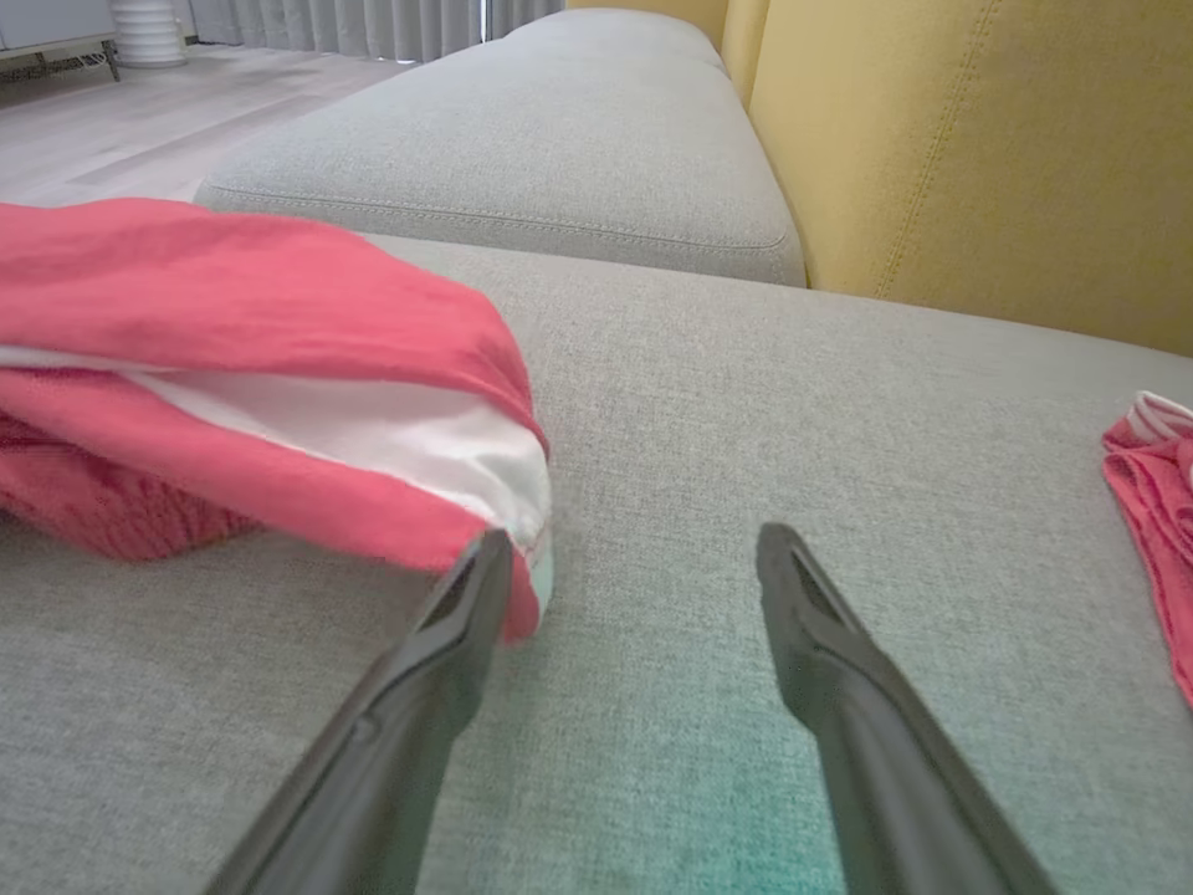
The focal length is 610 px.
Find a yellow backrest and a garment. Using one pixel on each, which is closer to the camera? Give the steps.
Yellow backrest: pixel (1063, 165), depth ≈ 37.9 cm
Garment: pixel (162, 374), depth ≈ 12.1 cm
Comparison: 12.1 < 37.9
Closer to the camera: garment
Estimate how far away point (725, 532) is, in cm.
16.9
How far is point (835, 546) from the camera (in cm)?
17.1
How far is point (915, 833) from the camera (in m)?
0.061
